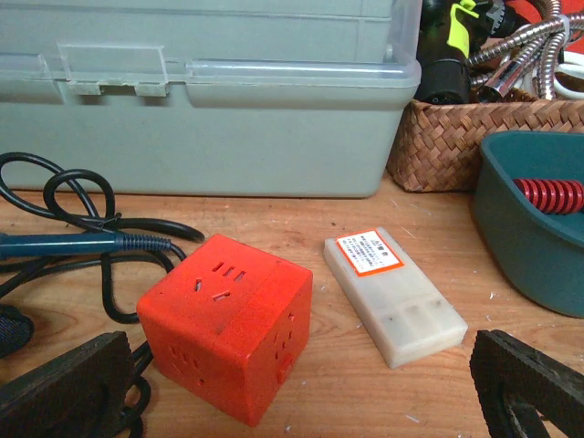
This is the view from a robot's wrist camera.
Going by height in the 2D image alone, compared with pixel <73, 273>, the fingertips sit lower.
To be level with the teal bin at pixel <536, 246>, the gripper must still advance 0.115 meters.
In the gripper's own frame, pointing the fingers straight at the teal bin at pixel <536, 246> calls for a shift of 0.142 meters right and 0.033 meters down.
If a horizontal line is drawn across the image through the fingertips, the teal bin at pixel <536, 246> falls above it.
